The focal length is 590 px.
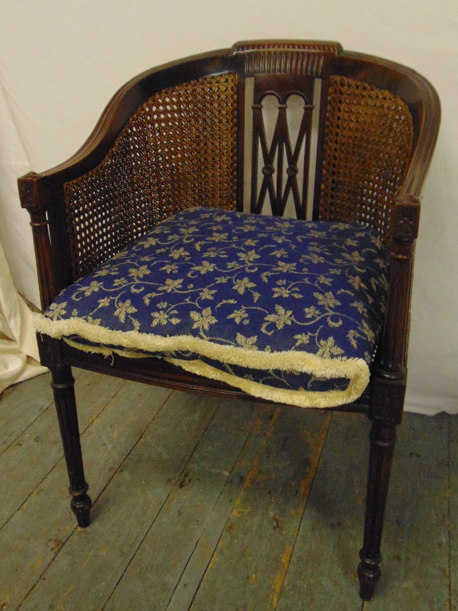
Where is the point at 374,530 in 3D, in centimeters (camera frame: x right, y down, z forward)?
(25, 39, 102)

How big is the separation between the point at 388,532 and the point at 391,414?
0.45 metres

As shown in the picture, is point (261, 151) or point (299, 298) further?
point (261, 151)

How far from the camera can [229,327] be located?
0.91 m

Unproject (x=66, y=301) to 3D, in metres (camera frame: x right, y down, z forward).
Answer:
(-0.28, -0.01, 1.02)

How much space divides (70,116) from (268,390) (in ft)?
3.59

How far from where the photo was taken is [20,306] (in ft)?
5.78

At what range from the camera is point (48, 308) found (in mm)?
1033

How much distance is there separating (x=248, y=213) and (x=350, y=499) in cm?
68

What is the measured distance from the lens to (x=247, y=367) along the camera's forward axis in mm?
898

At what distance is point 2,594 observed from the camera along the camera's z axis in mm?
1105

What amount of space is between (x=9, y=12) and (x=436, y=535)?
166 cm

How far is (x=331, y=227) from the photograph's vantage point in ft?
4.06

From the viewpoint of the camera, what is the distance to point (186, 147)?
1.34 m

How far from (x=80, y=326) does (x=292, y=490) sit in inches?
25.6

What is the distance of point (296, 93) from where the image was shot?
1293mm

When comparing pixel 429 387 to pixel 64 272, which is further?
pixel 429 387

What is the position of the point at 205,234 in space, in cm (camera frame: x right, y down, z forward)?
(-5, -14, 119)

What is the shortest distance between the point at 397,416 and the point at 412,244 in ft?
0.89

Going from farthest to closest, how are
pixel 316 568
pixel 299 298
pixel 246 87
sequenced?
pixel 246 87 > pixel 316 568 > pixel 299 298

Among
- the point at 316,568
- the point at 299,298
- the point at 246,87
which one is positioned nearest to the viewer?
the point at 299,298

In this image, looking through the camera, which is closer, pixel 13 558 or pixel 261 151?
pixel 13 558

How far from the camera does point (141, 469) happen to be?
1393 mm
